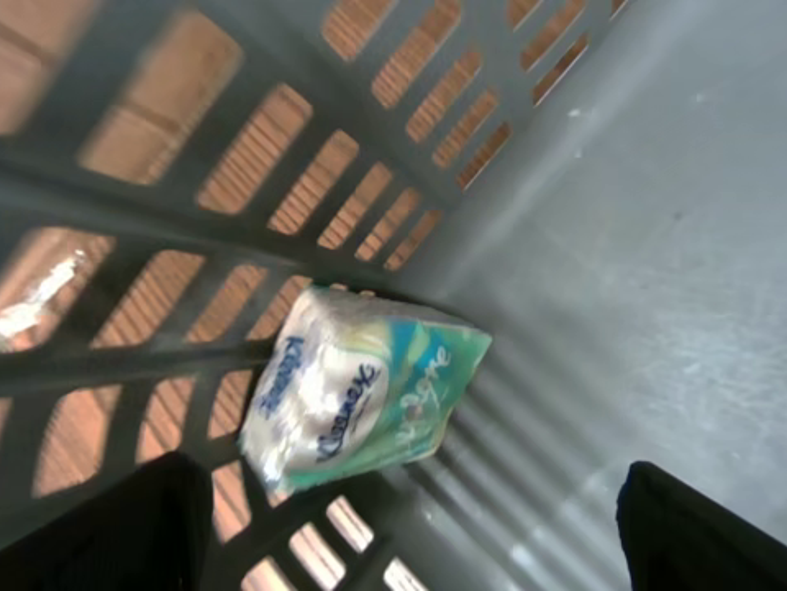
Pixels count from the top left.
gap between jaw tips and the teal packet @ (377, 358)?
5.2 centimetres from the fingertips.
